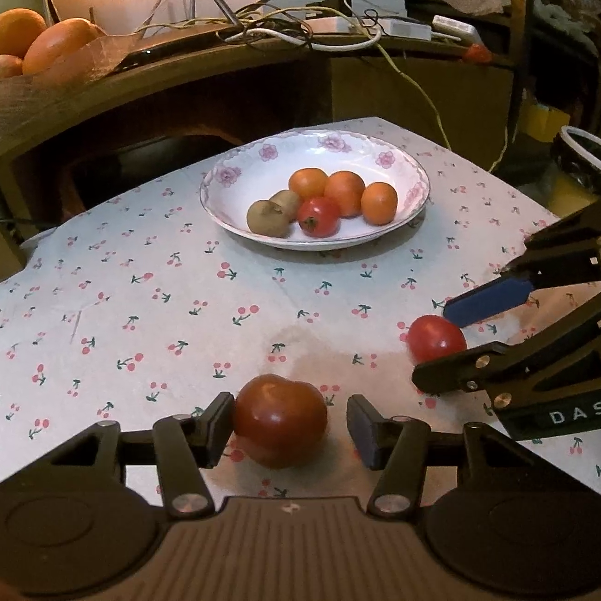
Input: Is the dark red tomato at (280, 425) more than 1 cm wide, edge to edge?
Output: Yes.
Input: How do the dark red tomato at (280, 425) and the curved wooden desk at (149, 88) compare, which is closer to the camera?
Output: The dark red tomato is the nearer one.
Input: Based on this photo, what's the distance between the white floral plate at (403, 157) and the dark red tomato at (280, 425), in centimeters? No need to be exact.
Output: About 22 cm.
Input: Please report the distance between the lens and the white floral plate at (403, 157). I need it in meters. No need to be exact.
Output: Depth: 0.24 m.
